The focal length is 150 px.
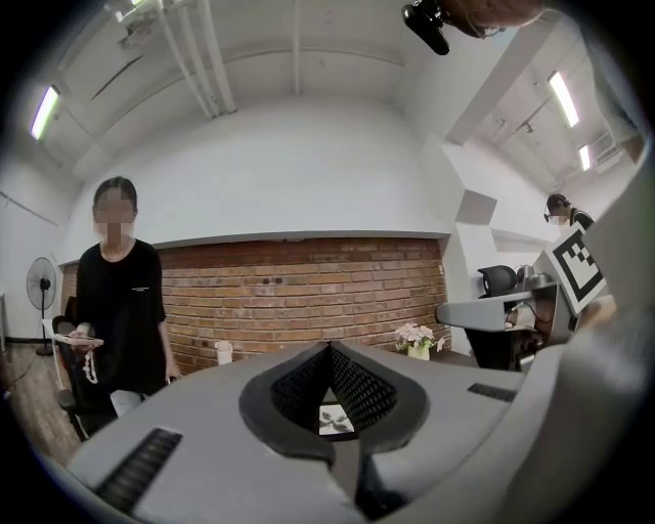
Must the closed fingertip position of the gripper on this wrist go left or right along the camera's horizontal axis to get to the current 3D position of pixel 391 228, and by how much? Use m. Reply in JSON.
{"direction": "right", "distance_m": 0.338}

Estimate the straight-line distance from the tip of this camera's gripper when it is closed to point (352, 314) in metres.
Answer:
0.745

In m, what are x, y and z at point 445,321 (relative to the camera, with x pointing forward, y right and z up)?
(0.129, 0.119, -0.060)

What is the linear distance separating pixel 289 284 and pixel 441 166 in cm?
124.6

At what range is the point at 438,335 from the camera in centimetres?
80.7

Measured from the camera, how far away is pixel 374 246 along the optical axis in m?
0.919

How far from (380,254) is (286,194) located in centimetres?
64.8

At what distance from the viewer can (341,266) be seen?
0.871 m

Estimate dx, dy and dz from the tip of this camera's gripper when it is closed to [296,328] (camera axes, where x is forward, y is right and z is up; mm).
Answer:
(656, -177, -291)

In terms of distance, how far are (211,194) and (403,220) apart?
1165 millimetres

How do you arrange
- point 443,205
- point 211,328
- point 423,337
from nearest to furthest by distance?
point 423,337 < point 211,328 < point 443,205

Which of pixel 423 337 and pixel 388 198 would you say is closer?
pixel 423 337

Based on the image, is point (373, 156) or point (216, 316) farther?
point (373, 156)

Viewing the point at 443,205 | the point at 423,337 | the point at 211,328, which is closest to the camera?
the point at 423,337

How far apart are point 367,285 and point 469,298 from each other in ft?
2.042

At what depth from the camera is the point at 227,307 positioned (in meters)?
0.754

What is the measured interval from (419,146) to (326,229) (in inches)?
46.81

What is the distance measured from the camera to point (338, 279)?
0.851 m

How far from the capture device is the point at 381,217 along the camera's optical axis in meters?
0.814

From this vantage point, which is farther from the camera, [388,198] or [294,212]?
[388,198]

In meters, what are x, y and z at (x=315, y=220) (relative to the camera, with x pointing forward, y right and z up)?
(0.773, -0.066, 0.216)

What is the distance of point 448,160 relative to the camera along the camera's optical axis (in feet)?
2.416

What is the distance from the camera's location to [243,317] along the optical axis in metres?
0.751

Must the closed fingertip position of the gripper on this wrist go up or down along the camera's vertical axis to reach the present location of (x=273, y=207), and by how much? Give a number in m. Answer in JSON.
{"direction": "up", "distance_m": 0.350}

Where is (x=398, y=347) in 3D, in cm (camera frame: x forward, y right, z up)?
(67.0, 34.6, -42.1)

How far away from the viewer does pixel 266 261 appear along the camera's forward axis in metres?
0.840

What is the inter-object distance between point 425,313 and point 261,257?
1041 millimetres
